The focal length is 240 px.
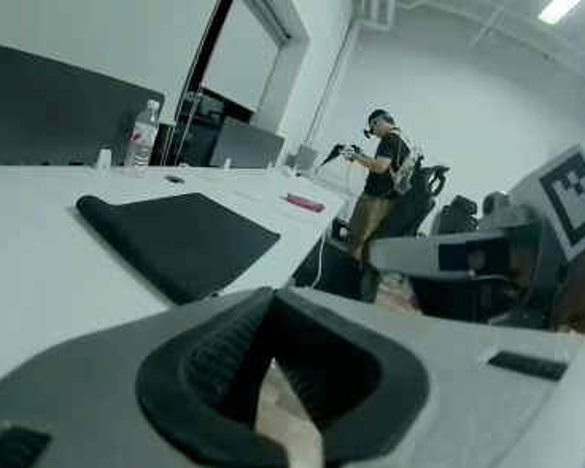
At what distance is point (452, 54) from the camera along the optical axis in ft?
7.357

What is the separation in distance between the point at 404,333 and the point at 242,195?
0.847 meters

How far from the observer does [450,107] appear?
8.042 feet

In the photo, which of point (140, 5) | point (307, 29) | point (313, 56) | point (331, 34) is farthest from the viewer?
point (331, 34)

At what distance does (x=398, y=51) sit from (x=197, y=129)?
282.1 cm

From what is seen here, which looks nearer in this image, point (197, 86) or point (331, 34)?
point (197, 86)

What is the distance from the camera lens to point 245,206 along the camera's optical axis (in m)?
0.780

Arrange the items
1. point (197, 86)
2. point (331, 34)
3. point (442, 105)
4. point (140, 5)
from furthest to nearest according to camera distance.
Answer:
point (442, 105) → point (331, 34) → point (197, 86) → point (140, 5)

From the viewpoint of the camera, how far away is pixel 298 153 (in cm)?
224.7

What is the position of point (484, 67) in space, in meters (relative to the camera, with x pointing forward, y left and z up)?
(2.203, -2.588, 1.979)

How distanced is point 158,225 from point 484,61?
12.906 feet

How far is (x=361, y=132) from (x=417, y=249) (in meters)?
2.965

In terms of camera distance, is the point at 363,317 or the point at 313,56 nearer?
the point at 363,317

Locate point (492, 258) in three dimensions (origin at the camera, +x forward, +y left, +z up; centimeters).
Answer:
(15.1, -14.1, -2.4)

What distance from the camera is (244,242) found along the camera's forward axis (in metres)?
0.535

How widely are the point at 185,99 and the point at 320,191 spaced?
1.008m

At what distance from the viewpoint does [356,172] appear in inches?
112.12

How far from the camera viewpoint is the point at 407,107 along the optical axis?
100.82 inches

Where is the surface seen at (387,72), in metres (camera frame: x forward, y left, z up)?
(2.482, -1.245, 1.960)

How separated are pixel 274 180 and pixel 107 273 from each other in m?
1.133

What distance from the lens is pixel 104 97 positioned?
0.430 metres

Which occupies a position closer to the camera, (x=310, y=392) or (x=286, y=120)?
(x=310, y=392)

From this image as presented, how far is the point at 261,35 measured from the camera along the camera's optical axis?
1.206m
